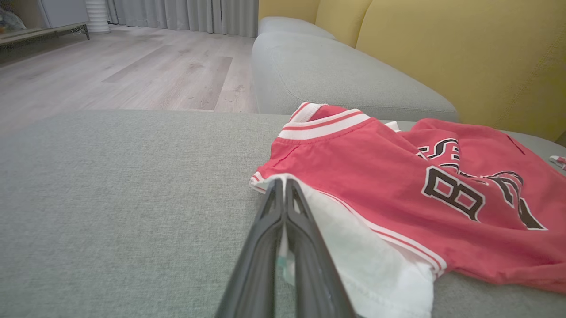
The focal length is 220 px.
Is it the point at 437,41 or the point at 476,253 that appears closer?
the point at 476,253

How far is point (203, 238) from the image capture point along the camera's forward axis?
158mm

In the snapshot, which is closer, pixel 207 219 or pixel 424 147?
pixel 207 219

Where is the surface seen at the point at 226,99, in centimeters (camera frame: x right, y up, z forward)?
(-34.6, 42.1, 128.9)

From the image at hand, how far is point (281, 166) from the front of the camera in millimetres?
207

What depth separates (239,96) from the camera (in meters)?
1.36

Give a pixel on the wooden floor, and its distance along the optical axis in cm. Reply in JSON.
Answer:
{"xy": [110, 66], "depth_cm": 150.0}

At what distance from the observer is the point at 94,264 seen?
5.34 inches

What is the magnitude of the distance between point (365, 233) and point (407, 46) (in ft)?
3.70

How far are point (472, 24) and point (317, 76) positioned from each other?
0.54m

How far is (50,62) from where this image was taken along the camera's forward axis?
1.44 metres

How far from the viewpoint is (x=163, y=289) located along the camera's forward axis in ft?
0.42

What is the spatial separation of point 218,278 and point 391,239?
0.12 meters

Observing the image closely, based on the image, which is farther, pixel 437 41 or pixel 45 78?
pixel 45 78

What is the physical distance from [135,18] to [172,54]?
5.542ft

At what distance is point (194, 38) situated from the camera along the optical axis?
258.9cm

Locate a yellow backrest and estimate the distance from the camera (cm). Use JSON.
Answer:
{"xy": [464, 53], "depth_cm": 67.8}

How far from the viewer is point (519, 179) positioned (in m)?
0.23

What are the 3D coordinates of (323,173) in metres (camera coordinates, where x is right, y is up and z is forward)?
(0.036, -0.004, 0.201)
